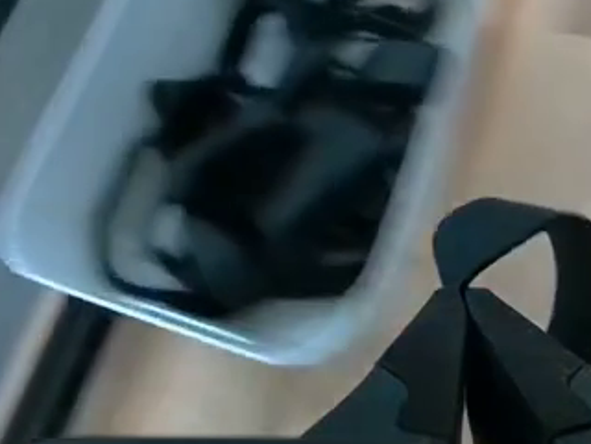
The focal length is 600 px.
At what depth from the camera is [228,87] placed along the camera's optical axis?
0.258 metres

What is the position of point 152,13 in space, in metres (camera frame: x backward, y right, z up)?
(-0.272, -0.060, 0.090)

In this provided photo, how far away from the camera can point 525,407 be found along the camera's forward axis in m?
0.063

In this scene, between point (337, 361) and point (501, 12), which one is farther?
point (501, 12)

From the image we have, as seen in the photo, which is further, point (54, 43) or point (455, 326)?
point (54, 43)

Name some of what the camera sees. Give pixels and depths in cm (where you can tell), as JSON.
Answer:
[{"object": "black rubber band", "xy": [558, 246]}, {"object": "white basket", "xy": [60, 193], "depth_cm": 25.3}]

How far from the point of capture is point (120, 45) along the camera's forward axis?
26.2cm

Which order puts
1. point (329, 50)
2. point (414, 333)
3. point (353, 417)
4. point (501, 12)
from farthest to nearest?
point (501, 12), point (329, 50), point (414, 333), point (353, 417)

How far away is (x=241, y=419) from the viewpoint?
27.0cm

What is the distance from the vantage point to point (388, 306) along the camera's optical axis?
9.99 inches

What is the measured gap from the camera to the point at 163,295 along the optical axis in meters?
0.256

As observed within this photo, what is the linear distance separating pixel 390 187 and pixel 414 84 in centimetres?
4.1

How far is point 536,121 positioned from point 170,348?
0.199m

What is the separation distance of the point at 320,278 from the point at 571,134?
0.131 meters

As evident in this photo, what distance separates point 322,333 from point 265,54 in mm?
176

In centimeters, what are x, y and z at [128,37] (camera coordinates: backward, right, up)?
(-26.4, -6.7, 7.6)

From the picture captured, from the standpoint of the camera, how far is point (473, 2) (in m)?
0.227

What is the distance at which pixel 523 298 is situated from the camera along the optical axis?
242 mm
